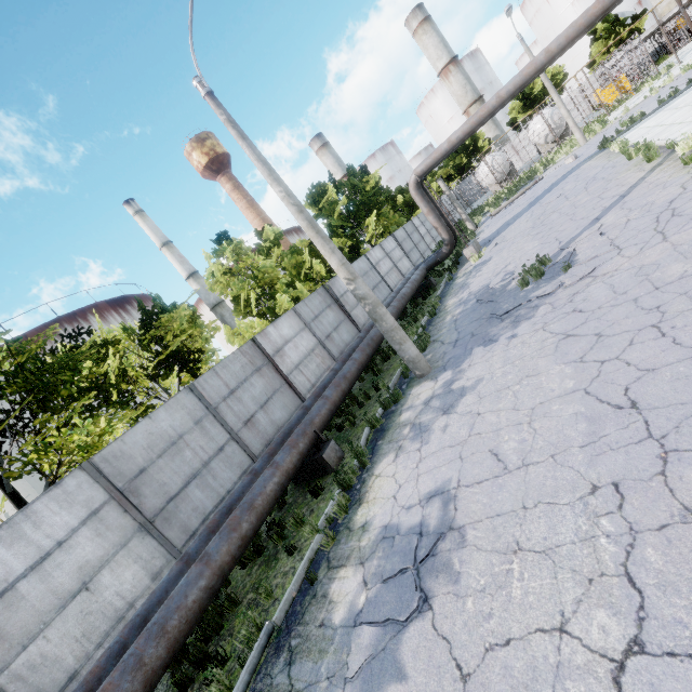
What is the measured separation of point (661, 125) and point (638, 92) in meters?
20.5

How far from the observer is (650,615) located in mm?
2529

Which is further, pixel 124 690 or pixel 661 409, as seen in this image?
pixel 124 690

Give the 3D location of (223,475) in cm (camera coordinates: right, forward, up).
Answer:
(-325, 917, -343)

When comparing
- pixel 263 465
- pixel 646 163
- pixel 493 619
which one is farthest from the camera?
pixel 646 163

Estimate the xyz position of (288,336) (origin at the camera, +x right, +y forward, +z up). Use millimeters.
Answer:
(-2224, 13305, 353)

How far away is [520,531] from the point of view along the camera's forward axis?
3748 millimetres

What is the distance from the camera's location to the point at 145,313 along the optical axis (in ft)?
41.8

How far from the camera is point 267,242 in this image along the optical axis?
2703 cm

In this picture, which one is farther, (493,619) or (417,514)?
(417,514)

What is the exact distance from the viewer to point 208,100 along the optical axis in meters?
8.03

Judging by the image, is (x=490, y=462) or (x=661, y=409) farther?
(x=490, y=462)

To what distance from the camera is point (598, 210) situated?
35.7 ft

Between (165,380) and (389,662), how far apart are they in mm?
15958

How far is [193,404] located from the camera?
9367 mm

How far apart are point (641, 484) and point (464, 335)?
6.58 metres

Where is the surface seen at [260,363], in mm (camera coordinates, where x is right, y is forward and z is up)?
(-2884, 11609, -599)

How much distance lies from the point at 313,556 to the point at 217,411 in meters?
5.31

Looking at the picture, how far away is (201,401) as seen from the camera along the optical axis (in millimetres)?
9562

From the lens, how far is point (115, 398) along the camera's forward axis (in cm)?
1048

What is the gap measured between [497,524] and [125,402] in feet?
36.7

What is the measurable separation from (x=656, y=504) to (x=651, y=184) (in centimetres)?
1056

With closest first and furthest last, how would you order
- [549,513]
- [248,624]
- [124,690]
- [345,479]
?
[549,513] < [124,690] < [248,624] < [345,479]
